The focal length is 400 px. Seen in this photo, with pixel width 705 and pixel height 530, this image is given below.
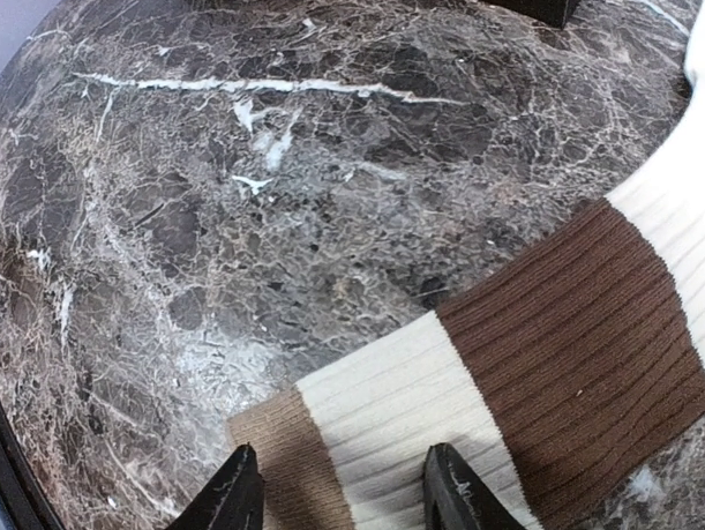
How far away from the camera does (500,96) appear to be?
4.88 inches

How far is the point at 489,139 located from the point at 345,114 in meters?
0.05

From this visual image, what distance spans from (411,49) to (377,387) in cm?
12.5

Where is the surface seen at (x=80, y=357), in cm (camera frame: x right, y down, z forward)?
(-11.9, 4.0, 14.1)

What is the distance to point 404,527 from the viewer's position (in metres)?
0.09

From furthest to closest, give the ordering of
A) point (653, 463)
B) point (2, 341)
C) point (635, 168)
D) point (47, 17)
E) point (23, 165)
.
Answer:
point (47, 17)
point (23, 165)
point (2, 341)
point (635, 168)
point (653, 463)

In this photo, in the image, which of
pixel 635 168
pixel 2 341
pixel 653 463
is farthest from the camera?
pixel 2 341

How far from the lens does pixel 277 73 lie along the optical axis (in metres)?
0.15

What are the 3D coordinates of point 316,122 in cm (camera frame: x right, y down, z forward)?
(-1.3, -5.3, 14.0)

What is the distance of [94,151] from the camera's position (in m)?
0.18

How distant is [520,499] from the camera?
84 millimetres

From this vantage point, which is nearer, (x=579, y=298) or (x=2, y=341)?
(x=579, y=298)

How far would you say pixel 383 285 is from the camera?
11.6 cm

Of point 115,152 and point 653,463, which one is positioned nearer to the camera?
point 653,463

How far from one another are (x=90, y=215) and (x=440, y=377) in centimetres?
17.3

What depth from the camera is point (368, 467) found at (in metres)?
0.10

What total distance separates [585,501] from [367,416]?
0.218ft

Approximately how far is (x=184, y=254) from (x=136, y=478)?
8.9cm

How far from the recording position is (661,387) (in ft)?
0.27

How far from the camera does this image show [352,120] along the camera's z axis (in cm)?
13.6

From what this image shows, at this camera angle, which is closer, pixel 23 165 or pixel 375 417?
pixel 375 417

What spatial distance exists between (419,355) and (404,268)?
0.03 metres

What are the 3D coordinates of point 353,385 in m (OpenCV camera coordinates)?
(0.000, 0.034, 0.109)
